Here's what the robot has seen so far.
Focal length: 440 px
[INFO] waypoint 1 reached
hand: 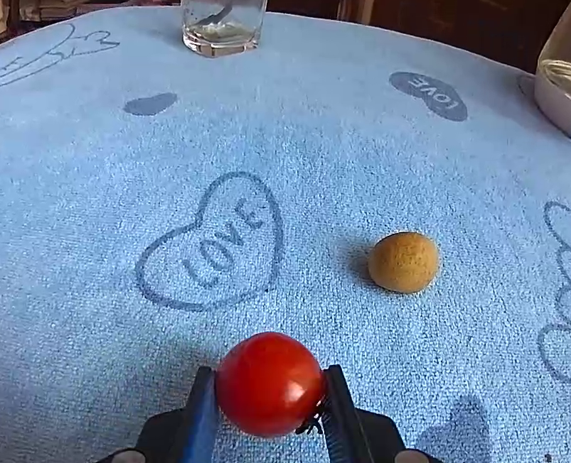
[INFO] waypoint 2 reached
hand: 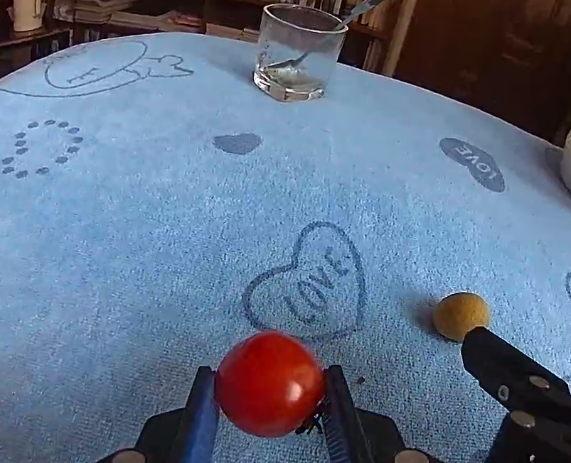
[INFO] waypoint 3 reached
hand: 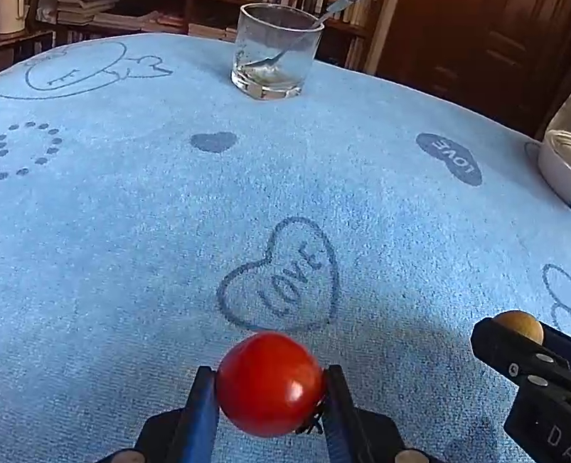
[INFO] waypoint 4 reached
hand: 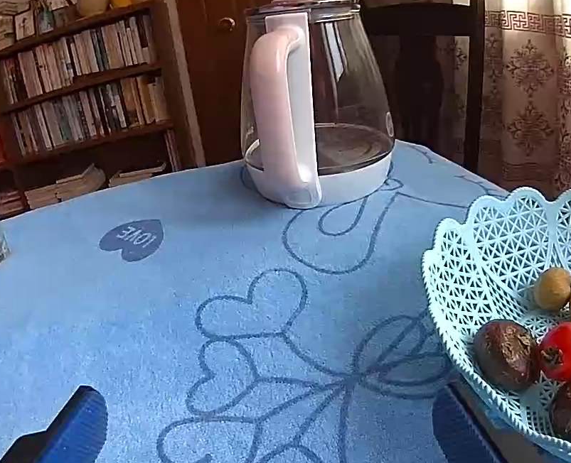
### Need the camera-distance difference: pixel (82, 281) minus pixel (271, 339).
8.0 cm

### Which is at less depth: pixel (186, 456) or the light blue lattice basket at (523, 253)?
Pixel (186, 456)

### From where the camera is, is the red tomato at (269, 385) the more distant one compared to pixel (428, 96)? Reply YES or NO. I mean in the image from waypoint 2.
NO

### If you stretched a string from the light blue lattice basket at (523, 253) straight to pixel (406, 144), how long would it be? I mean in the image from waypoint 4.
29.5 cm

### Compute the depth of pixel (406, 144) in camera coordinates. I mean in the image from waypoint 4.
52.7 cm

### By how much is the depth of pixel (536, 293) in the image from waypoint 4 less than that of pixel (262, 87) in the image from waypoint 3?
14.8 cm

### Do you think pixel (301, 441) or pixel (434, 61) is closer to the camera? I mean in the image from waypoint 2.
Pixel (301, 441)

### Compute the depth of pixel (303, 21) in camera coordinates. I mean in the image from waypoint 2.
37.2 cm

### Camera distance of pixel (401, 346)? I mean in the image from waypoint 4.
23.3 cm

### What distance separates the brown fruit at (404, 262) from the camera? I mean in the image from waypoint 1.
16.6 cm

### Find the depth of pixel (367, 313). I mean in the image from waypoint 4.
26.0 cm

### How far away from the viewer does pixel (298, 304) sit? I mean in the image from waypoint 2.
20.3 cm

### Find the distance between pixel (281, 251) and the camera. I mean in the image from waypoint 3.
23.2 cm

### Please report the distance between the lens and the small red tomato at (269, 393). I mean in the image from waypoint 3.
10.2 cm

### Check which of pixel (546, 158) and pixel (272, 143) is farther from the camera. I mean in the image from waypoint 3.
Pixel (546, 158)

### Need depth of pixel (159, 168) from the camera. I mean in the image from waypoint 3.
25.9 cm

